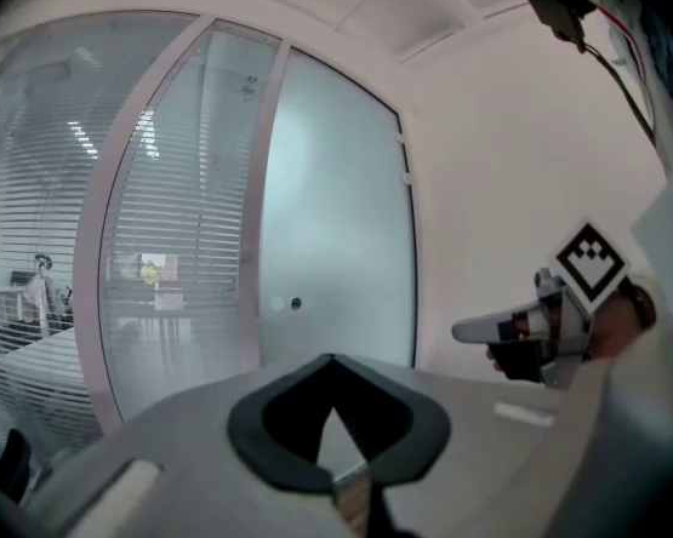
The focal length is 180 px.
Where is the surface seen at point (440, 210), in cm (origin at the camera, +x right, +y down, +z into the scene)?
(70.3, -38.9, 111.7)

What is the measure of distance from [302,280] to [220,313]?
267 millimetres

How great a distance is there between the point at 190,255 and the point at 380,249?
0.72 metres

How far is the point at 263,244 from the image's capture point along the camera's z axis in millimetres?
512

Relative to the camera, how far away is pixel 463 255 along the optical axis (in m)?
1.01

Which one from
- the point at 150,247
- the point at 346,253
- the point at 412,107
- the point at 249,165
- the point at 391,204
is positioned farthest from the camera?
the point at 412,107

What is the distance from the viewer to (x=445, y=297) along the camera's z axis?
1.08m

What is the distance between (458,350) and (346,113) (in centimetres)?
149.3

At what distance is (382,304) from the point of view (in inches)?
32.09

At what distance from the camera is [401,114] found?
42.46 inches

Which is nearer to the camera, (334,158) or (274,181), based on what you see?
(274,181)

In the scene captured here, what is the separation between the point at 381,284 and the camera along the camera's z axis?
81.7cm

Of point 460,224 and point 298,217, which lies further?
point 460,224

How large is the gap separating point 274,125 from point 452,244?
1152mm

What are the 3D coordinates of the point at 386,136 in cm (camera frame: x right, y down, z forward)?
(31.6, -80.4, 95.4)

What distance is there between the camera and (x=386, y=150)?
3.048 feet

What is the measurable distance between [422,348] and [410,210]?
2.682ft

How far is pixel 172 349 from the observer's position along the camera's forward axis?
32.8cm

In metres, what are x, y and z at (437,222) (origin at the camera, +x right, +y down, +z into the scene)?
(0.678, -0.309, 1.137)

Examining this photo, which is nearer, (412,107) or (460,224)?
(460,224)

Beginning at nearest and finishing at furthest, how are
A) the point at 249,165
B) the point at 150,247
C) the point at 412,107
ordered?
the point at 150,247 < the point at 249,165 < the point at 412,107

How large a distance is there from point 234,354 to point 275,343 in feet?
0.42

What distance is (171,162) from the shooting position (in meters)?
0.33
